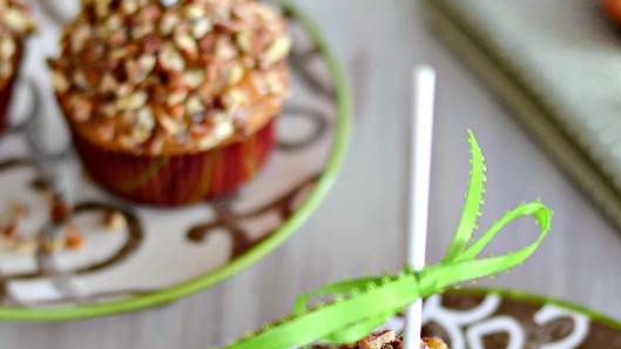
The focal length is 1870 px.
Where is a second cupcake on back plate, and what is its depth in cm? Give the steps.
Position in the image: (174, 86)
Opposite edges: (78, 152), (279, 13)
Span in pixels = sqrt((279 - 78)^2 + (152 - 13)^2) = 244 px
Actual span ≈ 7.7 cm
Depth = focal length * actual span / span in pixels = 1870 * 7.7 / 244 = 59.0 cm
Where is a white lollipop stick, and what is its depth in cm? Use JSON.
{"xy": [418, 212], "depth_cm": 44.0}
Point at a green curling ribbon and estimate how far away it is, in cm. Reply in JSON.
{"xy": [384, 289], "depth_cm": 44.8}
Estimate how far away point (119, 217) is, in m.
0.607
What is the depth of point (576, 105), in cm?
64.1
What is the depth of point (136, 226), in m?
0.606
